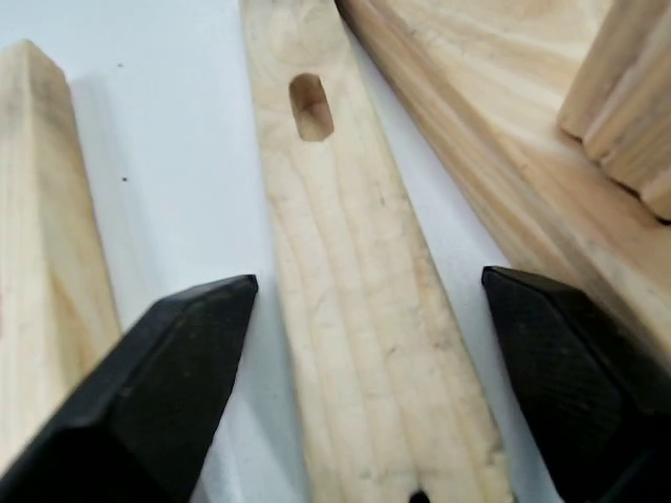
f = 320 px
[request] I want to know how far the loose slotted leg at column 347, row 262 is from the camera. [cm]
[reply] 7.7
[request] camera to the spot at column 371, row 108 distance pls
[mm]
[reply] 92
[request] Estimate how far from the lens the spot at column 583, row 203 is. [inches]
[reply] 3.0
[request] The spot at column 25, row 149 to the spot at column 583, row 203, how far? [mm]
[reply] 172
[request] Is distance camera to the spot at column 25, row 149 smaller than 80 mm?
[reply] no
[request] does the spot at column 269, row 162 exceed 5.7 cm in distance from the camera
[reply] yes
